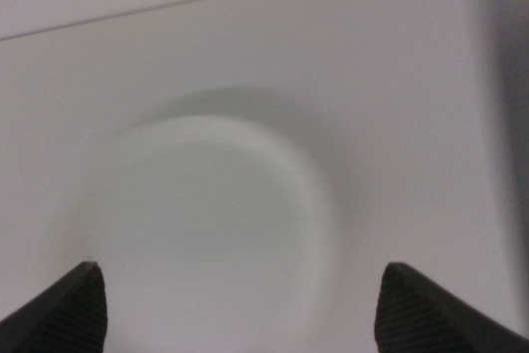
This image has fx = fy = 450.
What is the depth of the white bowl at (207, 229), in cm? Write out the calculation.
Real span ~ 16.9 cm
Edges: (85, 236), (334, 236)
Apparent span = 334 - 85 = 249 px
Depth = focal length * real span / apparent span = 450 * 16.9 / 249 = 30.5 cm
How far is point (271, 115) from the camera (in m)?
0.313
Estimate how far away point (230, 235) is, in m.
0.304
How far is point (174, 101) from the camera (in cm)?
32.3
